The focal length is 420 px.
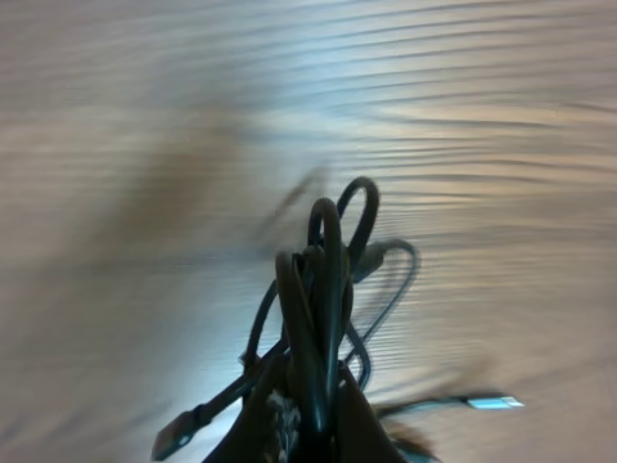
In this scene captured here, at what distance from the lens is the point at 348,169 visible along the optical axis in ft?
0.758

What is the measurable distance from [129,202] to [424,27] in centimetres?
18.0

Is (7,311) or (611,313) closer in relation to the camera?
(7,311)

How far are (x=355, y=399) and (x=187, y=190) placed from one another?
17.2 centimetres

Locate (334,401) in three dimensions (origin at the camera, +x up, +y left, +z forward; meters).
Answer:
(-0.031, -0.005, 0.077)

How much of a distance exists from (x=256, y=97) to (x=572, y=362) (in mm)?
280

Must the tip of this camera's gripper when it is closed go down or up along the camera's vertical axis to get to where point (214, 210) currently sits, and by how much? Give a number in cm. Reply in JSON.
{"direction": "up", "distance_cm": 4.5}

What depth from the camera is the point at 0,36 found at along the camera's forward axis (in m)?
0.191

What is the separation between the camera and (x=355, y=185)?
234 mm

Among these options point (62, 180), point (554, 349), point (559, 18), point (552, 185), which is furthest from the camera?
point (554, 349)

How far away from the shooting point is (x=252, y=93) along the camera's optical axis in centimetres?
21.3

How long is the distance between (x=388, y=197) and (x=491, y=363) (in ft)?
0.461

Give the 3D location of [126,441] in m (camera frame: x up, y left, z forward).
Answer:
(-0.125, 0.108, 0.249)

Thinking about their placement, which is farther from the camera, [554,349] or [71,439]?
[554,349]

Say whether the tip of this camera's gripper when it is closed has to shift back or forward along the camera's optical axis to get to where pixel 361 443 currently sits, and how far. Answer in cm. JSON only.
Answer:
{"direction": "back", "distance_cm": 3.6}

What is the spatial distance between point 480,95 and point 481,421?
0.721 feet

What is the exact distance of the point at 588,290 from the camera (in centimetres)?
27.9

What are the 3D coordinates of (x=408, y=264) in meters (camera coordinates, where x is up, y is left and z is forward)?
(-0.020, -0.060, 0.251)

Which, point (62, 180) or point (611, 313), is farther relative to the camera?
point (611, 313)

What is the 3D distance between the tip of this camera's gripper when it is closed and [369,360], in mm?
179

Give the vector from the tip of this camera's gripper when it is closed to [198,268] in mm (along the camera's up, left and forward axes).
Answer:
(14, 61, 136)

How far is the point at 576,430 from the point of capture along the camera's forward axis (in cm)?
30.8

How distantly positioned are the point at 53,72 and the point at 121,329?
0.134 meters

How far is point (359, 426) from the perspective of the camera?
0.063 m

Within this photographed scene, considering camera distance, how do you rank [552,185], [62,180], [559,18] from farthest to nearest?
1. [552,185]
2. [559,18]
3. [62,180]

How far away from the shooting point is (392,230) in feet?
0.802

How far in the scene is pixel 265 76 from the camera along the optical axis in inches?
8.37
